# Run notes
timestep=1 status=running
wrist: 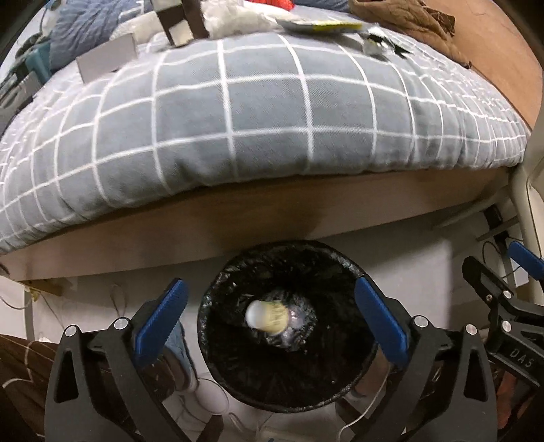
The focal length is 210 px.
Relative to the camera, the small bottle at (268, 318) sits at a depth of 15.3 in.
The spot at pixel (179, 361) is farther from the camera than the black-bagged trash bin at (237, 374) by 4.7 in.
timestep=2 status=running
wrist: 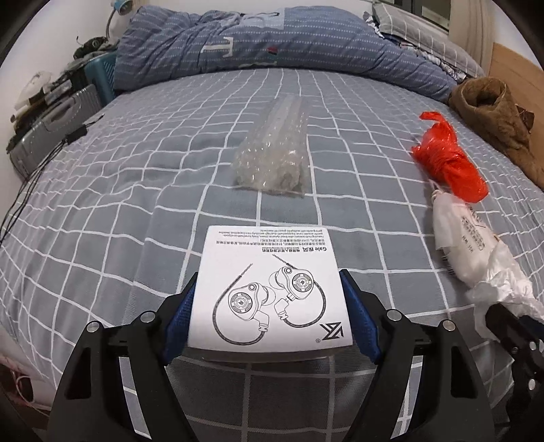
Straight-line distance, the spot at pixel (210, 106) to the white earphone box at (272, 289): 14.9 in.
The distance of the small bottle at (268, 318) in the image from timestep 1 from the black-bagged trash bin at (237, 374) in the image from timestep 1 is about 5.3 in.
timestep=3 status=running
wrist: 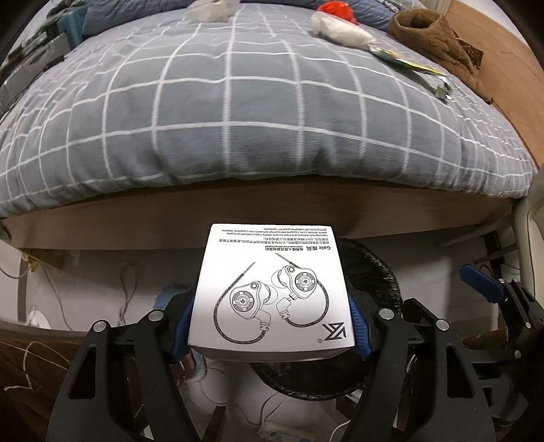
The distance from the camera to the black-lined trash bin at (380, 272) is 12.9 in.
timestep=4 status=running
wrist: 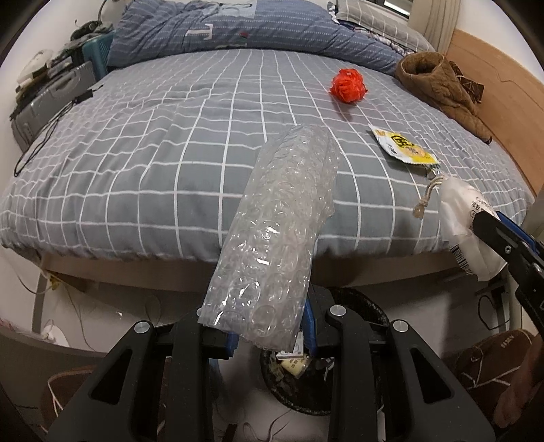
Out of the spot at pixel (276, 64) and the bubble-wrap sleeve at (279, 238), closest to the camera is the bubble-wrap sleeve at (279, 238).
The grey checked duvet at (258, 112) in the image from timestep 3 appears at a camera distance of 4.7 in.
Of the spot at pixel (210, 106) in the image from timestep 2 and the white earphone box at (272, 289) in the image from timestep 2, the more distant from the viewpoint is the spot at pixel (210, 106) in the image from timestep 2.
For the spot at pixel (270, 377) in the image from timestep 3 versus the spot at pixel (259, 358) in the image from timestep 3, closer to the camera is the spot at pixel (259, 358) in the image from timestep 3.
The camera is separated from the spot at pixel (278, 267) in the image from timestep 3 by 3.9 in.
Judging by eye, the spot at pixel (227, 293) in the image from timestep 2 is 3.4 in from the camera.
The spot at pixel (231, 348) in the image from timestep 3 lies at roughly 2.8 in from the camera.
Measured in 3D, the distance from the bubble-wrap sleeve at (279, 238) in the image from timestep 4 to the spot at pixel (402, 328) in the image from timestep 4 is 2.5 in.
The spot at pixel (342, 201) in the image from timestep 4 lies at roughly 8.3 in from the camera.
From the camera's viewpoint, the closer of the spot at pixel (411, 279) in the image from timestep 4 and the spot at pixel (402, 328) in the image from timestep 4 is the spot at pixel (402, 328) in the image from timestep 4.
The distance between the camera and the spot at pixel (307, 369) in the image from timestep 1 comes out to 13.2 in.
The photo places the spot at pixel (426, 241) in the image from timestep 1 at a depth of 24.2 in.
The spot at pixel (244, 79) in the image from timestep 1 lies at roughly 4.2 in from the camera.
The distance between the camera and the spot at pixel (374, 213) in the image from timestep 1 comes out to 11.6 in.
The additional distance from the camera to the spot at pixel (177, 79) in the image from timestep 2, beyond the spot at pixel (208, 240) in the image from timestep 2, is 20.1 in.
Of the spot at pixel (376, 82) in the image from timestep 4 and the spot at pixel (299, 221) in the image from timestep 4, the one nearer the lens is the spot at pixel (299, 221) in the image from timestep 4.
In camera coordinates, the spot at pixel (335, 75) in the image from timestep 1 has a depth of 4.3 in.
